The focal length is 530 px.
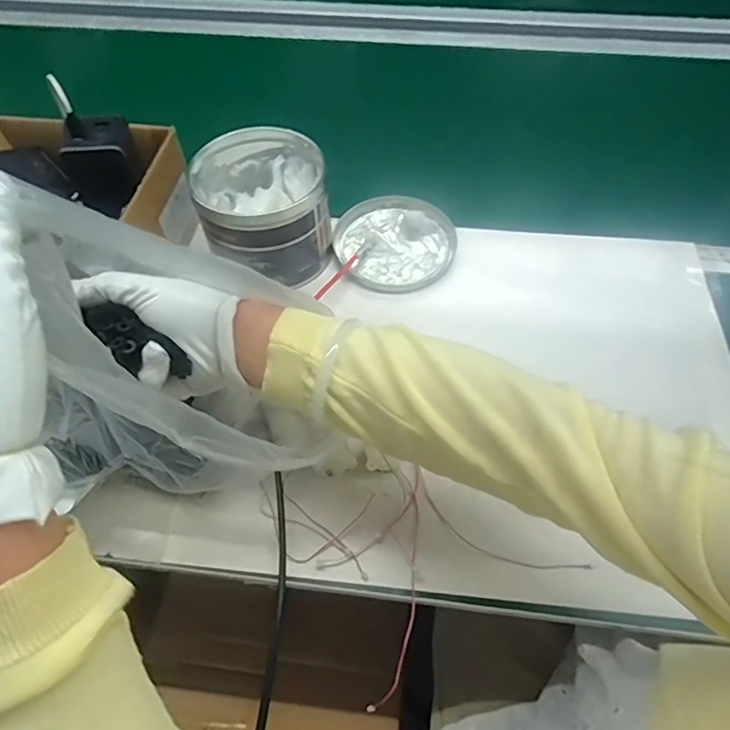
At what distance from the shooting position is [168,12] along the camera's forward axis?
2.843ft

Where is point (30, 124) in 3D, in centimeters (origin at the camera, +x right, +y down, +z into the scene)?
(-34.5, -24.8, 54.8)

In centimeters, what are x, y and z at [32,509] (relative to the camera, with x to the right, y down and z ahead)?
(-12.3, 5.3, 19.7)

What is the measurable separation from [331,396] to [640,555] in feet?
0.585

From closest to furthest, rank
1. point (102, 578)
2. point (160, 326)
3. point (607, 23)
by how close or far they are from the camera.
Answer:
point (102, 578) < point (160, 326) < point (607, 23)

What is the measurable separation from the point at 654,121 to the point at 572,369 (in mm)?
728

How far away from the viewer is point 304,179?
21.63 inches

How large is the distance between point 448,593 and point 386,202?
16.44 inches

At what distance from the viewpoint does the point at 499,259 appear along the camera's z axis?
566 mm

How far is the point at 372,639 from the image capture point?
568 millimetres

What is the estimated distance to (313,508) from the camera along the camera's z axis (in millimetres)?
421

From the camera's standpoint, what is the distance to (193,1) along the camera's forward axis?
87.5cm

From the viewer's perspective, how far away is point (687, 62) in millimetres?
818

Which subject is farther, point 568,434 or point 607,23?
point 607,23

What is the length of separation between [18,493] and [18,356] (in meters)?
0.050

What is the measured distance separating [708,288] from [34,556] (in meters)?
0.591

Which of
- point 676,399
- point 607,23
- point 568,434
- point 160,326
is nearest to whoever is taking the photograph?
point 568,434

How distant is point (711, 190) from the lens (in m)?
1.153

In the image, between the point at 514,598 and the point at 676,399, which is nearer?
the point at 514,598

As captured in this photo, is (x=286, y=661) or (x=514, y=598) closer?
(x=514, y=598)

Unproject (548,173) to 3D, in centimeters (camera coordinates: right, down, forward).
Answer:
(43.6, -45.6, 126.4)

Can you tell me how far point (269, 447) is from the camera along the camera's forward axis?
0.337m

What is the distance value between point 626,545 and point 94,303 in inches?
13.57
